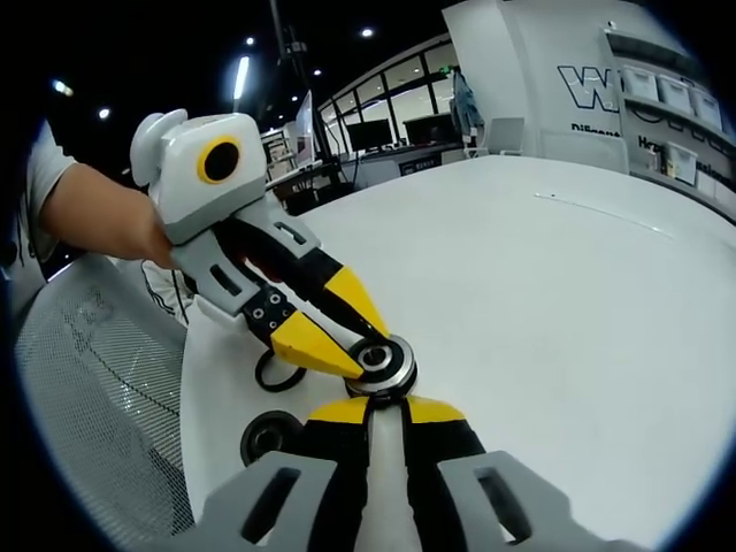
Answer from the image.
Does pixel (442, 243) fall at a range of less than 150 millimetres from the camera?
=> Nope
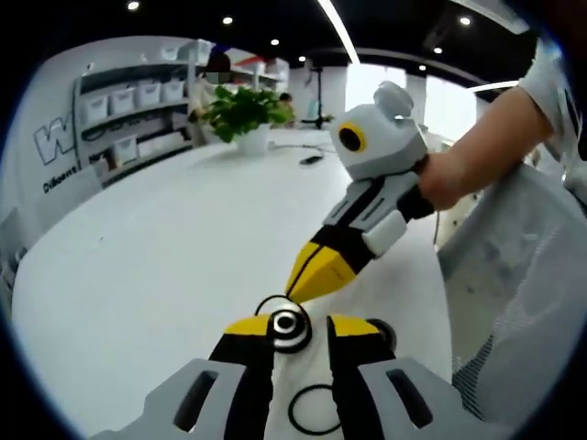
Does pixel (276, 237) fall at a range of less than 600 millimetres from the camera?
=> Yep
